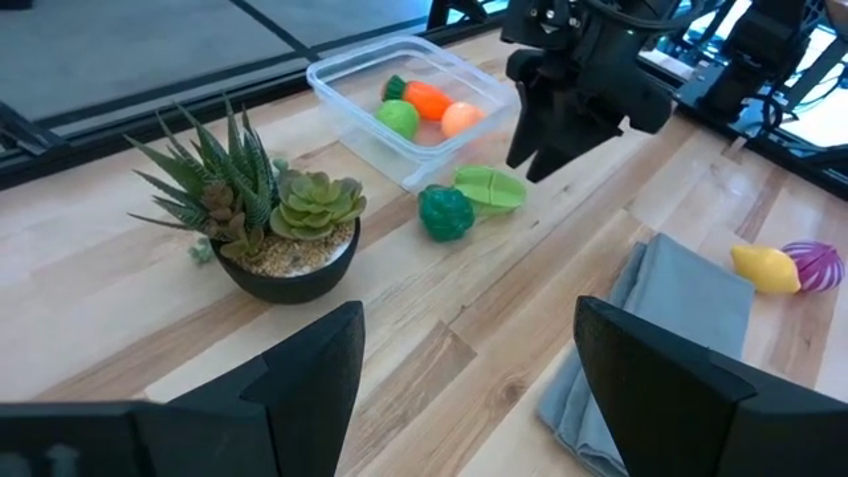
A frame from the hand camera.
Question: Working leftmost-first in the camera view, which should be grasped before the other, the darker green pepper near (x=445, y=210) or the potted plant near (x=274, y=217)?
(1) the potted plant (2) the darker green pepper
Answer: (1)

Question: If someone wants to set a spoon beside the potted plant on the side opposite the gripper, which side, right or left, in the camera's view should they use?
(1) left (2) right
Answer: (1)

